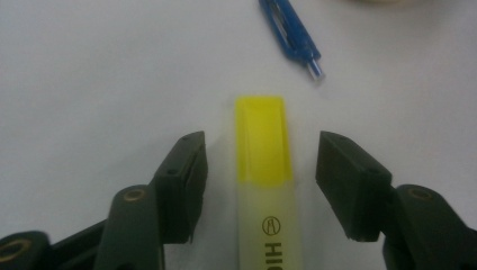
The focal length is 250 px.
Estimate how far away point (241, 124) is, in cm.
11.2
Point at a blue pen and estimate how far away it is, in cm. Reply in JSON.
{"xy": [291, 36], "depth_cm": 13.1}
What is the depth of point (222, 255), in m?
0.10
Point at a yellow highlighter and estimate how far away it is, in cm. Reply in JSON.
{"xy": [264, 163], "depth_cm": 10.5}
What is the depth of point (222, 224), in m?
0.11
